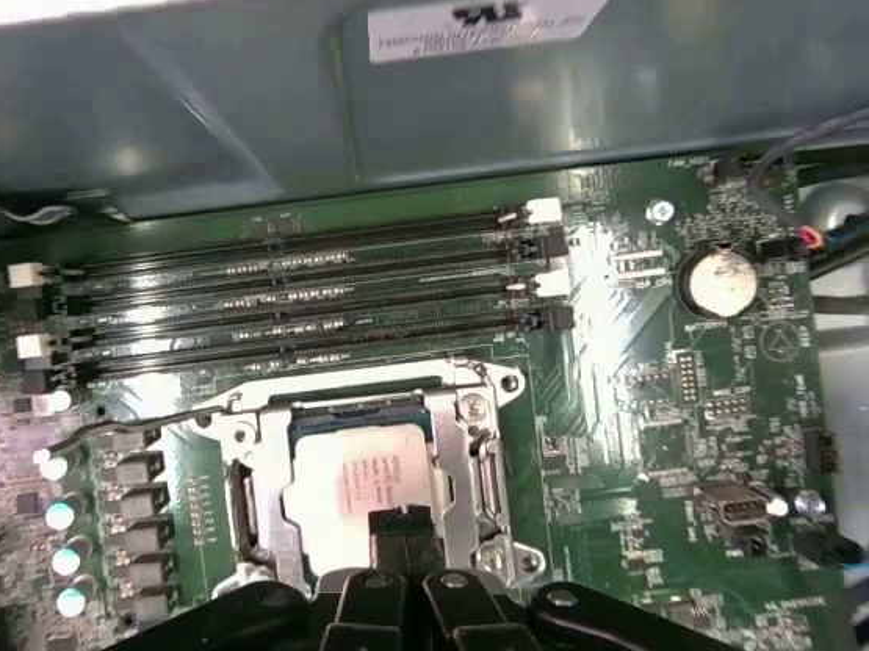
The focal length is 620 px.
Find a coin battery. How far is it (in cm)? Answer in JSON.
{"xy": [719, 280], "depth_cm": 18.4}
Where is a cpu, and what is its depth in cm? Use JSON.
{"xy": [356, 479], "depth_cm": 18.3}
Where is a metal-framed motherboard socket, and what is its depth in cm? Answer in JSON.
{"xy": [481, 453], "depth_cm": 18.4}
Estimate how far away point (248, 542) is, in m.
0.188
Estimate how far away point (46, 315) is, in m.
0.177
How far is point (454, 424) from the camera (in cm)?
18.4
